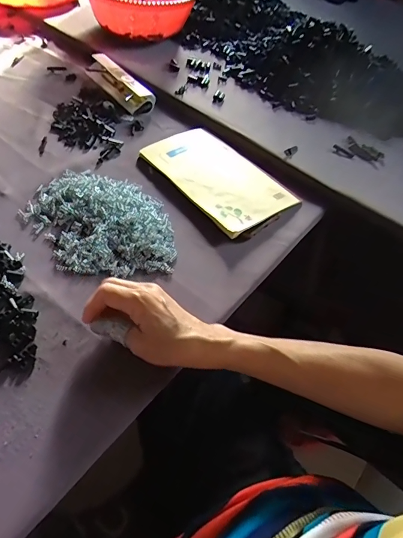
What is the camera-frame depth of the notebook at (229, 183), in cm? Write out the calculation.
Edges: (139, 152), (300, 202)
Physical span parallel to the image plane ≈ 24.2 cm
Span in pixels = √((300 - 139)² + (202 - 152)²) = 169 px
Focal length ≈ 380 px
Distance = focal length × physical span / span in pixels = 380 × 24.2 / 169 = 54.4 cm
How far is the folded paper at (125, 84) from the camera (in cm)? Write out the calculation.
Edges: (91, 55), (154, 106)
Physical span parallel to the image plane ≈ 13.8 cm
Span in pixels = √((154 - 91)² + (106 - 55)²) = 81 px
Distance = focal length × physical span / span in pixels = 380 × 13.8 / 81 = 64.7 cm
